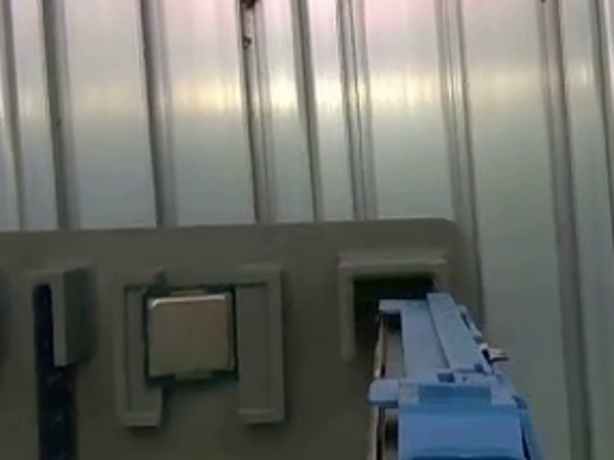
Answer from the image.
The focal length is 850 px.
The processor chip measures 3 cm across.
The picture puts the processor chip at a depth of 32 cm.
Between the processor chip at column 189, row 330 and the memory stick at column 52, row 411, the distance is 6 cm.
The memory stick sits 32 cm from the camera.
